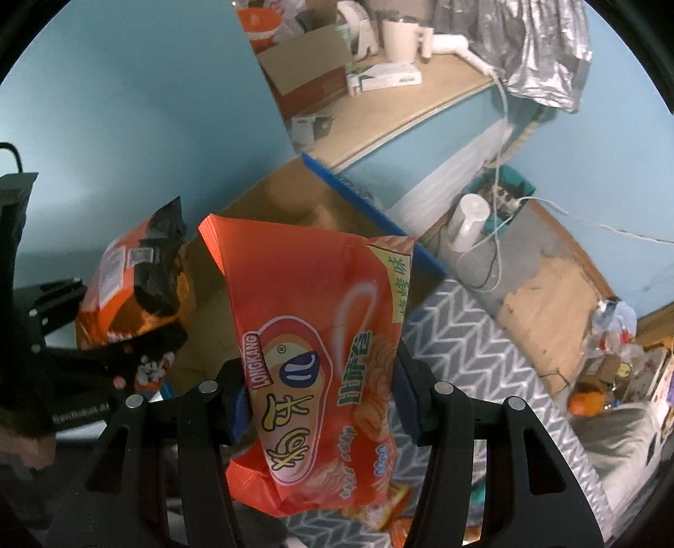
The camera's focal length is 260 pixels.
Find the distance between the red-orange LONGKANG snack packet at (311, 358) and the camera. Measure in millimeters. Format: JSON
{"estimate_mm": 96}
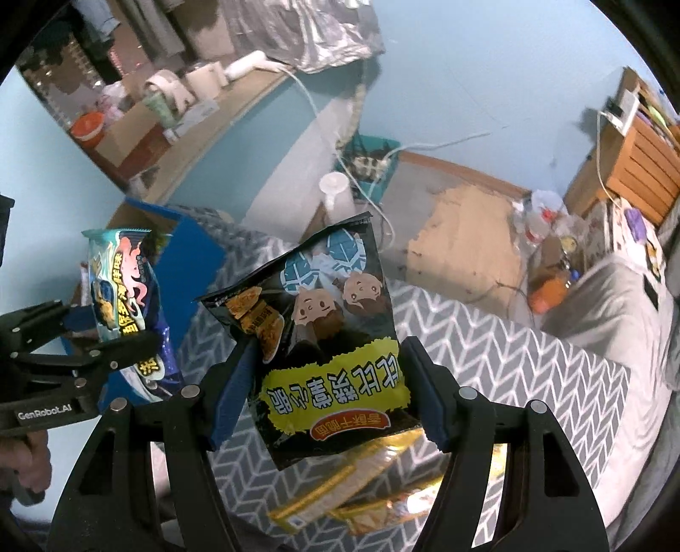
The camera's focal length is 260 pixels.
Find the distance between the white cup at (338, 195) and the camera. Measure in millimeters. Format: JSON
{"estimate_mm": 994}
